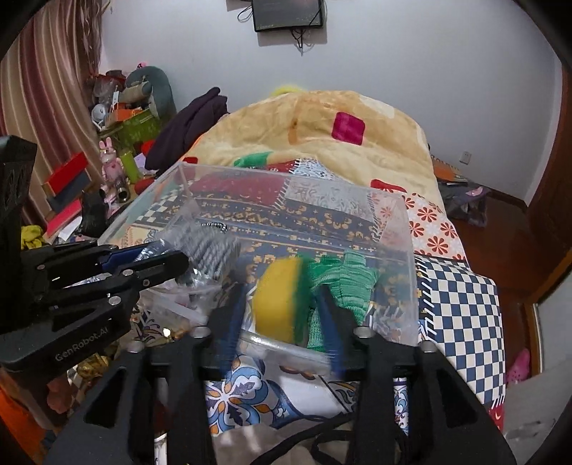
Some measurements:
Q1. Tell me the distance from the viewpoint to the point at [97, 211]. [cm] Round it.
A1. 57

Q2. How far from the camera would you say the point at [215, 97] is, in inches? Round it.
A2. 30

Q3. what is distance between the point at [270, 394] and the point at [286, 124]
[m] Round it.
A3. 0.59

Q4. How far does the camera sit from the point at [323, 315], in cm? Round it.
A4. 9

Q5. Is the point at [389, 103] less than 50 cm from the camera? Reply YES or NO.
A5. NO

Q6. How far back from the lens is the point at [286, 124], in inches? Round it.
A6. 21

